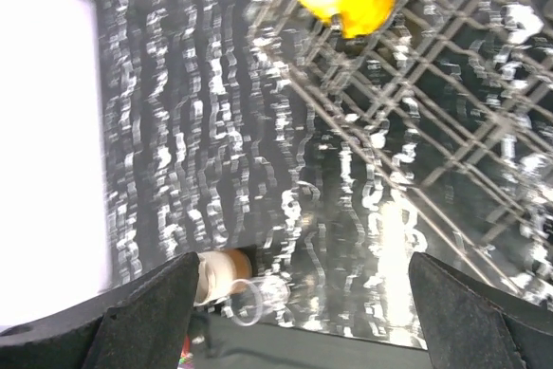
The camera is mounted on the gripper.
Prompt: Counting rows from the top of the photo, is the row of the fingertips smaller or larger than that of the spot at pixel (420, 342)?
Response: smaller

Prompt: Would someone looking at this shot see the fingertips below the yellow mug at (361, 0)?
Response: yes

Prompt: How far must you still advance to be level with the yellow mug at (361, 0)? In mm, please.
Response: 342

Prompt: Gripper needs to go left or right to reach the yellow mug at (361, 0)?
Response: right

